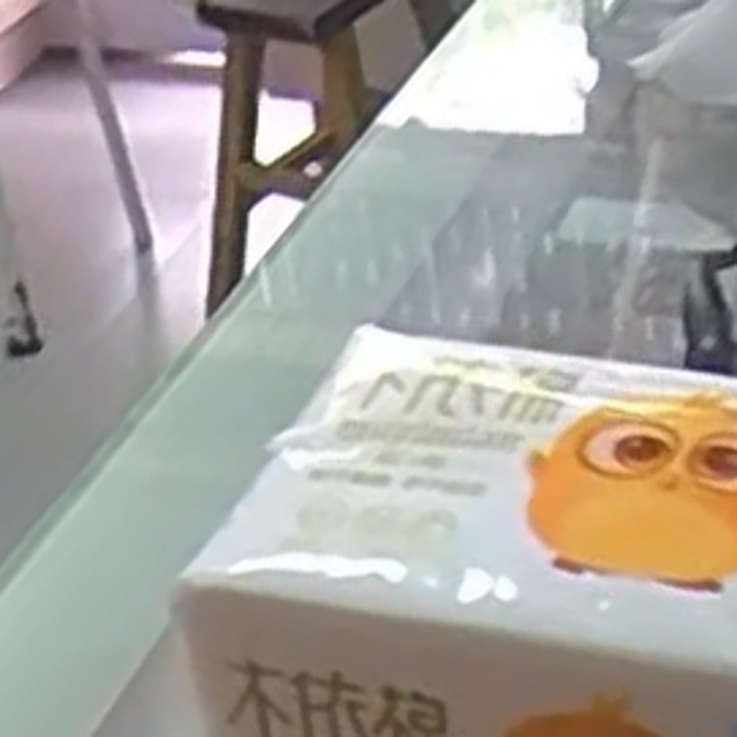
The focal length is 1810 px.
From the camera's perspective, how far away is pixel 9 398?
2245 millimetres

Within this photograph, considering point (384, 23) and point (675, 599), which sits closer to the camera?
point (675, 599)

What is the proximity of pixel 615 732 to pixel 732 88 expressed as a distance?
36.3cm

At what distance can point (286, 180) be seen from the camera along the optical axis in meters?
2.099

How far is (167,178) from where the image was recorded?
2.384 m

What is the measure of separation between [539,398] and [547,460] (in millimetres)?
26

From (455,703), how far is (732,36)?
378 millimetres

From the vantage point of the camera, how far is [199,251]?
2318 millimetres

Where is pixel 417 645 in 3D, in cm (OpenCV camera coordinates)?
(0.8, 4.4, 28.8)

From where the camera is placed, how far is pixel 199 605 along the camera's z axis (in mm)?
299

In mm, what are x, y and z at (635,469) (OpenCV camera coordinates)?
(45, 17, 304)

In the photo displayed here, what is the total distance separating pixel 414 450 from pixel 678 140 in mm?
622

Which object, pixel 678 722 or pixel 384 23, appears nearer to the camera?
pixel 678 722

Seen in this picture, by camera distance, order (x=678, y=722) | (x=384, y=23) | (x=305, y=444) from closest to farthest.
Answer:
(x=678, y=722), (x=305, y=444), (x=384, y=23)

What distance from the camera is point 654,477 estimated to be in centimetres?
30.0

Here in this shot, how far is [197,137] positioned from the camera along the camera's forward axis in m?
2.377

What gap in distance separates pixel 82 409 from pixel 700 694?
6.966 feet

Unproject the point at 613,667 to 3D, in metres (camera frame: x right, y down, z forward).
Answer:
(0.038, 0.046, 0.275)

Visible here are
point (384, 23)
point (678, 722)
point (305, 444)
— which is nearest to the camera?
point (678, 722)

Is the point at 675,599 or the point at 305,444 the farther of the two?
the point at 305,444

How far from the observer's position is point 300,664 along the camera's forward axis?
29.9cm

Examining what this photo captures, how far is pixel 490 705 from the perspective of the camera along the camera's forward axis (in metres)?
0.288

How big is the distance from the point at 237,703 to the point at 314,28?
1.727 metres
